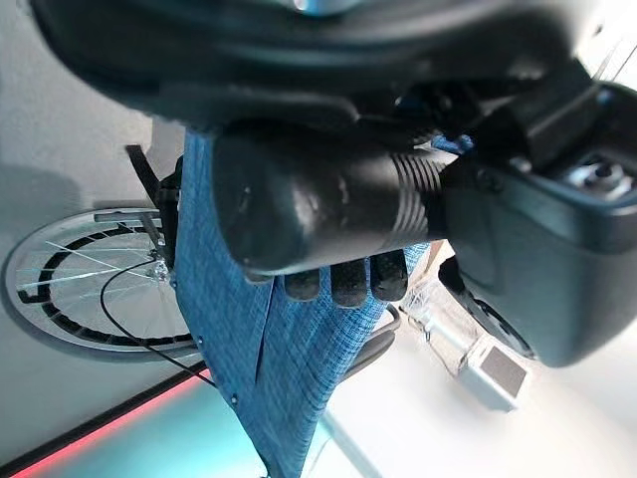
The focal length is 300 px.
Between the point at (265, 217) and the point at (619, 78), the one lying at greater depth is the point at (619, 78).
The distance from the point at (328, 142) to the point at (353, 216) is 1.6 centimeters.
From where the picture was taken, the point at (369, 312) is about 20.1 centimeters away.
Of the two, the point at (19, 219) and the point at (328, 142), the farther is the point at (19, 219).
